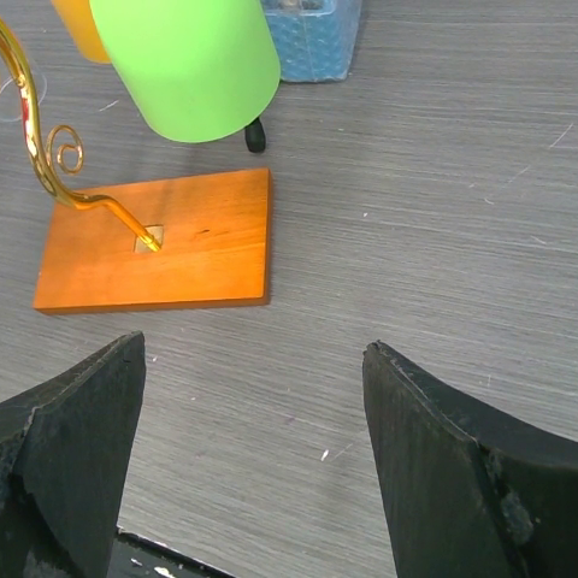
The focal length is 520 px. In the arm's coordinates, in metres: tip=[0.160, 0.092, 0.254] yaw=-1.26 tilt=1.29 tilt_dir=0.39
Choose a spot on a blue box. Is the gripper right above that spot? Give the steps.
Blue box: pixel (314, 24)
Going straight down, the gripper lands at: (349, 445)
Gap right in the picture ≈ 0.001 m
Gap up in the picture ≈ 0.341 m
Picture right, in the arm's axes = (cos(yaw), sin(yaw)) = (cos(-1.26), sin(-1.26)) = (0.306, -0.952)
Picture up, in the arm's axes = (-sin(yaw), cos(yaw)) = (0.952, 0.306)
Move = gap right × picture right + gap up × picture up = 0.001 × (0.306, -0.952) + 0.341 × (0.952, 0.306) = (0.325, 0.103) m
New position = tip + move = (0.160, 0.092) + (0.325, 0.103) = (0.485, 0.195) m
Length of the move = √(0.325² + 0.103²) = 0.341 m
Lined up (within 0.02 m)? 0.341 ≥ 0.02, so no
